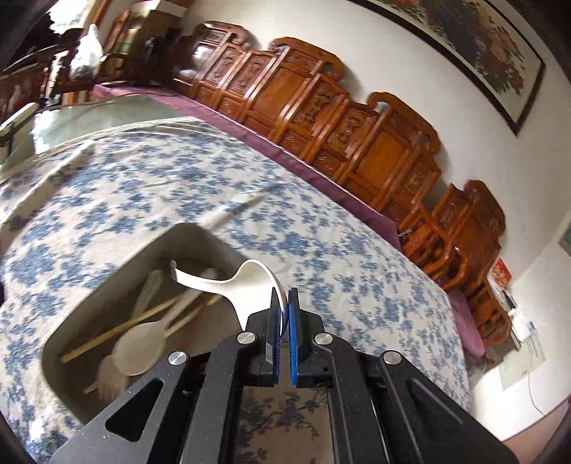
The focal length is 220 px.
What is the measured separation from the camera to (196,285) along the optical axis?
0.163 meters

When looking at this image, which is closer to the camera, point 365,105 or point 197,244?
point 197,244

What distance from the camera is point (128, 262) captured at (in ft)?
0.482

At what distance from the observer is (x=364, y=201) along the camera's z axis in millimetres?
1188

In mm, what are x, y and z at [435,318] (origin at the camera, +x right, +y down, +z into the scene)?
(398, 204, 452)

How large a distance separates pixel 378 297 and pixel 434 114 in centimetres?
125.0

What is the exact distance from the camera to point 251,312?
14.4 centimetres

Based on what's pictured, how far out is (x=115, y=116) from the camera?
38.3 cm

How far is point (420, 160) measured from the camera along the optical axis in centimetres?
103.5

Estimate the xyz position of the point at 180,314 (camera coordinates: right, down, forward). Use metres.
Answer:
(-0.101, 0.071, 0.189)

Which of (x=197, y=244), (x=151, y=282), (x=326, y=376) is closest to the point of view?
(x=326, y=376)

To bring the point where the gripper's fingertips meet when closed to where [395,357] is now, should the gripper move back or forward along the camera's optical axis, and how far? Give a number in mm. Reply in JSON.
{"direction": "back", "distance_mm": 66}

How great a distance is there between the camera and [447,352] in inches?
14.72

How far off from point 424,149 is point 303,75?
0.825 m

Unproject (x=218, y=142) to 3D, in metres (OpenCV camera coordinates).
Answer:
(-0.174, -0.260, 0.523)

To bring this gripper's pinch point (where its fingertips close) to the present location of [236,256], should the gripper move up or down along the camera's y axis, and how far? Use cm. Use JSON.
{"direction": "up", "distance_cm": 2.1}

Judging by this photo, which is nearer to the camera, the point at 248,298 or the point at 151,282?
the point at 248,298

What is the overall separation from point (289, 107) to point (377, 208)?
30.44 inches

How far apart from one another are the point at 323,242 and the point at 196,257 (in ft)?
0.850

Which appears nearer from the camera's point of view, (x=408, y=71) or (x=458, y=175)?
(x=408, y=71)

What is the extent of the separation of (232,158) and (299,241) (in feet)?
0.902

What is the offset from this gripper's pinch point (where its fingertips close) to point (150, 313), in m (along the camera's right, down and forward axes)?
(-0.122, 0.029, 0.034)

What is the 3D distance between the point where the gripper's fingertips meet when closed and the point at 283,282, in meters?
0.169

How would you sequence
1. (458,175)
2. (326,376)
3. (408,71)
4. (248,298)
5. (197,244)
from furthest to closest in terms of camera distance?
(458,175)
(408,71)
(197,244)
(248,298)
(326,376)

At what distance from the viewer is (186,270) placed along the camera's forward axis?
0.750 ft

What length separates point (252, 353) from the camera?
0.074 meters

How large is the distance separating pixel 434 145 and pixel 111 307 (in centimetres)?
145.5
